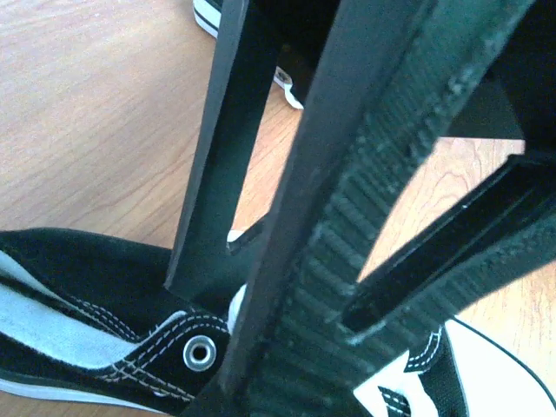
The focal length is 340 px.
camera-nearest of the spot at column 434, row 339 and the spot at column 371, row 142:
spot at column 371, row 142
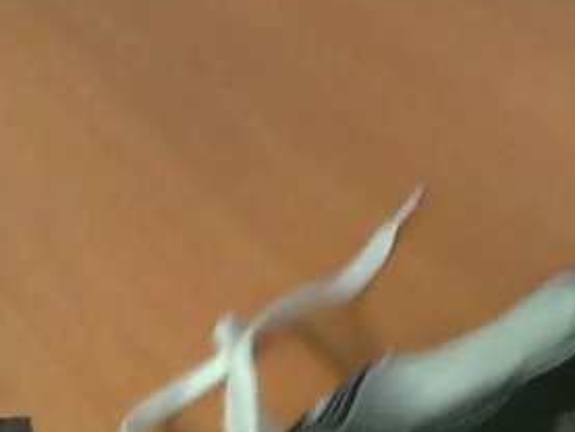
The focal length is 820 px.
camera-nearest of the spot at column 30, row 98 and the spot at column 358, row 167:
spot at column 358, row 167
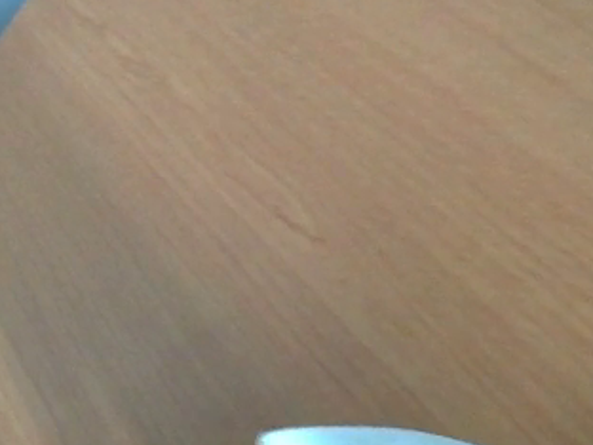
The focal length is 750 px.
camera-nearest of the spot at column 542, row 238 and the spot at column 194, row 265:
spot at column 542, row 238
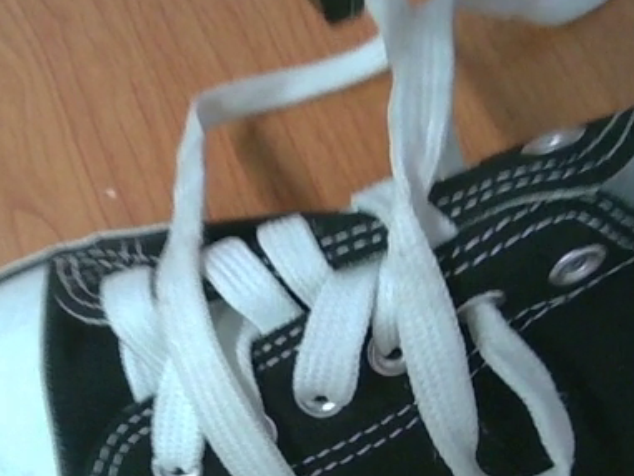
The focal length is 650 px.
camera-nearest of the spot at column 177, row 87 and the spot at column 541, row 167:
spot at column 541, row 167
